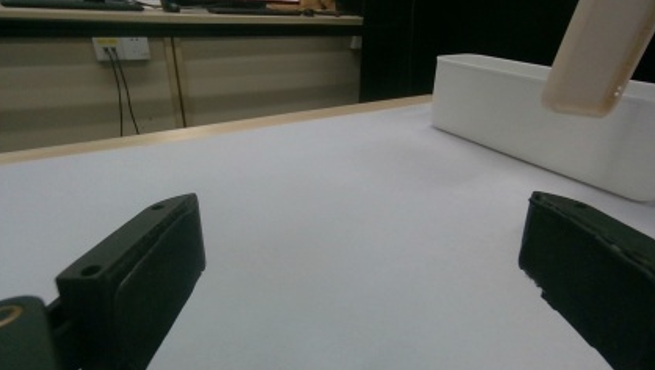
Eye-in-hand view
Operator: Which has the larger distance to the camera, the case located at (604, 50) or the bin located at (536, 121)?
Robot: the bin
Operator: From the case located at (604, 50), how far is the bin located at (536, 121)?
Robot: 12.1 cm
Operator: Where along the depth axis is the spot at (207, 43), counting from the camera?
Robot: 138.0 cm
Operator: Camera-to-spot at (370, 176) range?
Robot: 34.6 cm
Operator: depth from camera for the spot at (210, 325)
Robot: 18.3 cm
